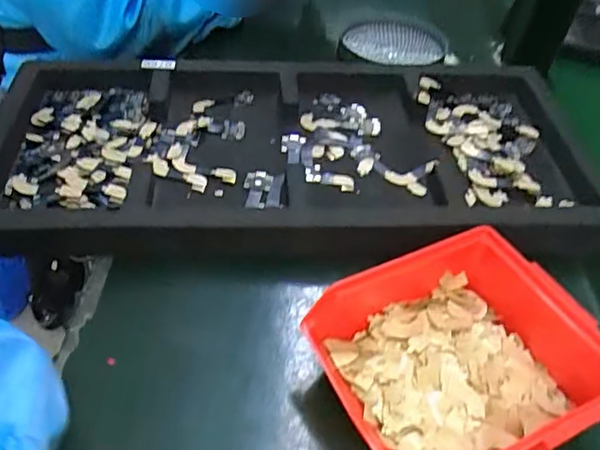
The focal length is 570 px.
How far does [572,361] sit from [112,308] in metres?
0.285

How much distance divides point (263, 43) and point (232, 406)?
15.73 inches

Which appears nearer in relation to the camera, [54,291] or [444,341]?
[444,341]

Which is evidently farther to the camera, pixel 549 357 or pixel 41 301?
pixel 41 301

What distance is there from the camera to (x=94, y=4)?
542mm

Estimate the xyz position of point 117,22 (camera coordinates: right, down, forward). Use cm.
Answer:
(-17.9, -20.0, 56.1)

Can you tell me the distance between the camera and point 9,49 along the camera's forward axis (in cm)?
71.7

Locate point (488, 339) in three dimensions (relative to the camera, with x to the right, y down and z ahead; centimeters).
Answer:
(11.1, 6.7, 34.0)

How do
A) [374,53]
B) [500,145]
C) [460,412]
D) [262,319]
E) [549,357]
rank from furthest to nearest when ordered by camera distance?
[374,53] > [500,145] > [262,319] > [549,357] > [460,412]

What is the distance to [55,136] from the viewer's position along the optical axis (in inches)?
18.45

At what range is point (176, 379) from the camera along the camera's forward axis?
348 millimetres

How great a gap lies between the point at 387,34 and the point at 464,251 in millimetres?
352

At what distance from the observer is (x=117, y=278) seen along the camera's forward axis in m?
0.393

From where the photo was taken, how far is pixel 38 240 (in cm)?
38.0

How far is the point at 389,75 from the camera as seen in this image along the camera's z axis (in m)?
0.535

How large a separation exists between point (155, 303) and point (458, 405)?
20.1 centimetres

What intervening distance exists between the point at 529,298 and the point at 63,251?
300mm

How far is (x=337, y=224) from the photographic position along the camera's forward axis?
397mm

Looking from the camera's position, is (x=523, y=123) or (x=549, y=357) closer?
(x=549, y=357)

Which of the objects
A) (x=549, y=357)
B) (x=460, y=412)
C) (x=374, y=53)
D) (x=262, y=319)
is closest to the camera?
(x=460, y=412)

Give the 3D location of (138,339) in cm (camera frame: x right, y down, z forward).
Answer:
(-10.5, 7.4, 36.4)

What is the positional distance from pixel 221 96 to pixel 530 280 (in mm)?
334

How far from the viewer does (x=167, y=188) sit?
0.448 meters
